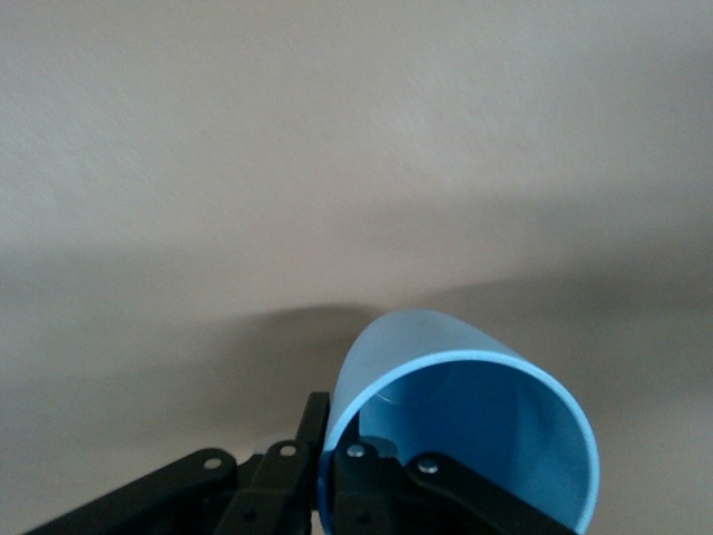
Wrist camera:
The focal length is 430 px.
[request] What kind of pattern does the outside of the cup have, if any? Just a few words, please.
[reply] None, plain blue
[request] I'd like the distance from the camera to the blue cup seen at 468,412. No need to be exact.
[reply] about 203 mm
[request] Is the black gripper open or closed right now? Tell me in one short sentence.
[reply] The gripper is closed on the wall of the cup.
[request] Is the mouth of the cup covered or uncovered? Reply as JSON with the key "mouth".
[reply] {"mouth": "uncovered"}
